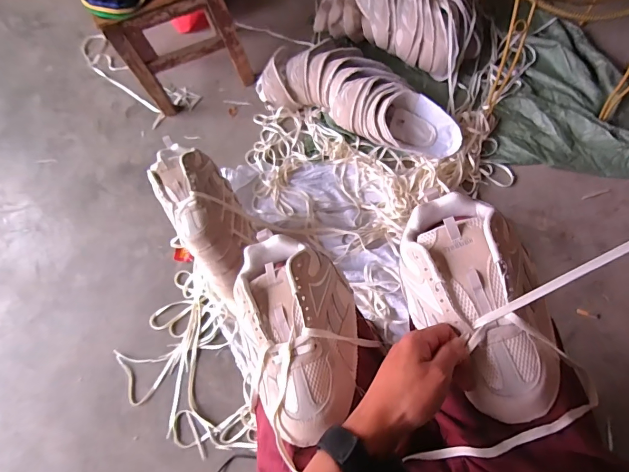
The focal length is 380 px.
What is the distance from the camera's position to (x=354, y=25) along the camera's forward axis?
119.9 centimetres

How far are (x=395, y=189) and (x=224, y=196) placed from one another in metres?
0.442

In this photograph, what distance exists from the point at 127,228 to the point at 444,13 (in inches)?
44.29

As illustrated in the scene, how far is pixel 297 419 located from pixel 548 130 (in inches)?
43.78

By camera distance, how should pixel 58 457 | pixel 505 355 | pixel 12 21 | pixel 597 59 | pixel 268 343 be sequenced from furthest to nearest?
1. pixel 12 21
2. pixel 597 59
3. pixel 58 457
4. pixel 268 343
5. pixel 505 355

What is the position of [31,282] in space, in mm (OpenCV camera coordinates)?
(-753, 126, 1115)

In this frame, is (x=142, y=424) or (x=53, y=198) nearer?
(x=142, y=424)

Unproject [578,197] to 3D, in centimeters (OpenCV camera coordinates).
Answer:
(75.4, -11.0, 100.5)

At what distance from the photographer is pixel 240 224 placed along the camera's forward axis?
2.985ft

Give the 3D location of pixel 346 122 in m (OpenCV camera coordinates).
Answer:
(0.097, -0.328, 1.086)

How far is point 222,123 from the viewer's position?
124.4cm

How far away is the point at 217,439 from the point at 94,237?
2.183 ft

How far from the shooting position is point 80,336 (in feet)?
3.444

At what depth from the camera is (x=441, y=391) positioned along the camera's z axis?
318 millimetres

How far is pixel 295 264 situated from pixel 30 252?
1033 millimetres

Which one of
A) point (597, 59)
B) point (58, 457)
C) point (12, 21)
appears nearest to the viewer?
point (58, 457)

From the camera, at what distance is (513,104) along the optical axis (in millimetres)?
1142

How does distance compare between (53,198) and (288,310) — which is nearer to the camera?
(288,310)

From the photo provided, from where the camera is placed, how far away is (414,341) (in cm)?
35.7

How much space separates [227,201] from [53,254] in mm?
595

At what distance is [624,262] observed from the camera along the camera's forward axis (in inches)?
35.07

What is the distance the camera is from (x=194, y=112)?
1266 mm
